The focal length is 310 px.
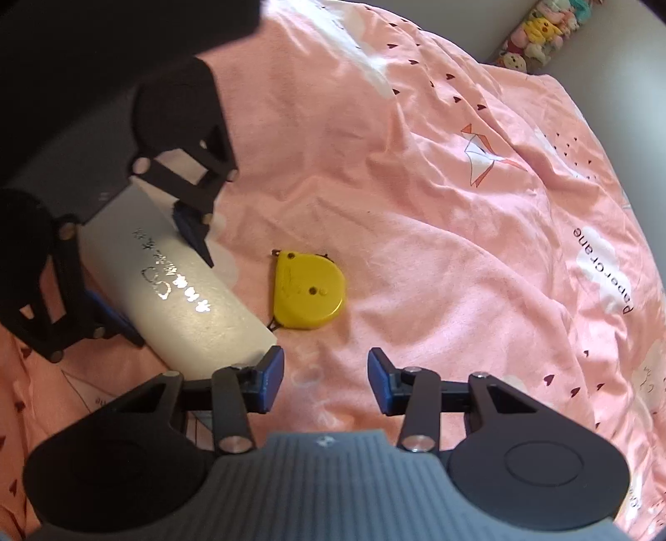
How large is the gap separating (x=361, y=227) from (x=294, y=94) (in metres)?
0.120

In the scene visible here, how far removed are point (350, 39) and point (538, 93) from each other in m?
0.655

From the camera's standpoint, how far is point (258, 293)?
22.1 centimetres

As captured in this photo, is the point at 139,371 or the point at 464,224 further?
the point at 464,224

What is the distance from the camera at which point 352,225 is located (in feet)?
0.809

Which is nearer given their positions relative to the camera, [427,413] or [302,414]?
[427,413]

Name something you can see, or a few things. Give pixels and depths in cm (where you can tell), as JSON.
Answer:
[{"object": "case", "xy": [187, 300]}, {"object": "tape measure", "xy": [308, 291], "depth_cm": 21.7}]

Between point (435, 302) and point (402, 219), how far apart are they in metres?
0.076

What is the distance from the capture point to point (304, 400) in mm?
200

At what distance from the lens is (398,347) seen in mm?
226

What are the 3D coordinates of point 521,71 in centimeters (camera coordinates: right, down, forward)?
(105.7, -113.1, 117.9)

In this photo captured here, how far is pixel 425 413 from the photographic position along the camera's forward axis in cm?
6.9

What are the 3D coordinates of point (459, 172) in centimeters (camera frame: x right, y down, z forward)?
(14.7, -11.7, 31.4)

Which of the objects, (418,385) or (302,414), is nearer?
(418,385)

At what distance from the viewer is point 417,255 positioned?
251mm

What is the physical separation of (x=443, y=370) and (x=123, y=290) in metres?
0.231

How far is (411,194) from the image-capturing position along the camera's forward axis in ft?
0.911

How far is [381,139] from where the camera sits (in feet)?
0.887
